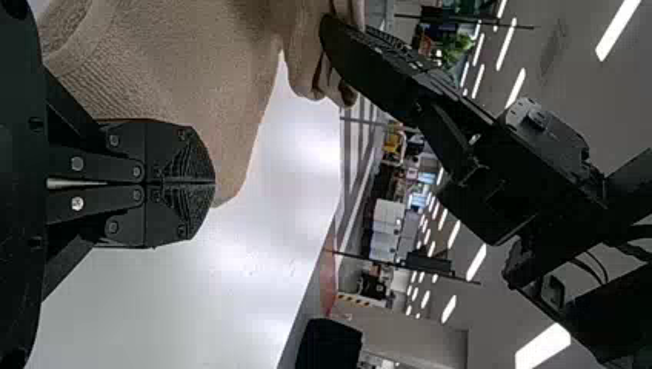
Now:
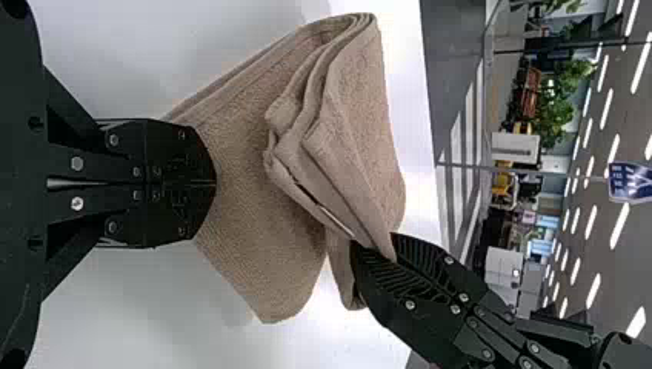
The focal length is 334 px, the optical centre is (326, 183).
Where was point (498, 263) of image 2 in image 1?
[385, 213]
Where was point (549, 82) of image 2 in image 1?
[438, 52]
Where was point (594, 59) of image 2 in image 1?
[473, 35]
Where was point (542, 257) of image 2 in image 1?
[419, 208]
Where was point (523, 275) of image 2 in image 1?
[404, 223]
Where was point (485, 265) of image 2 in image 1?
[373, 215]
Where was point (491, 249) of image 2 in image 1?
[379, 201]
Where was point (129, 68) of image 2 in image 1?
out of view
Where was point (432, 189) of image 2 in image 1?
[336, 129]
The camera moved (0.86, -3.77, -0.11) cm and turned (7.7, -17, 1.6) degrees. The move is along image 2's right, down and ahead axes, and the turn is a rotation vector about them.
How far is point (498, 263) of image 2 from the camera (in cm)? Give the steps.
Match in image 1: (385, 213)
Lens distortion: small
Corrected for the turn = (385, 213) rotated by (-7.7, 17, -1.6) degrees = (501, 262)
Disparity in x = 501 - 498 = 3 px, too small to triangulate
Depth by eye ≈ 731.3 cm
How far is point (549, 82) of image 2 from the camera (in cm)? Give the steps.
Match in image 1: (438, 52)
Lens distortion: small
Corrected for the turn = (438, 52) rotated by (-7.7, 17, -1.6) degrees = (552, 81)
Disparity in x = 552 - 549 = 3 px, too small to triangulate
Depth by eye ≈ 932.1 cm
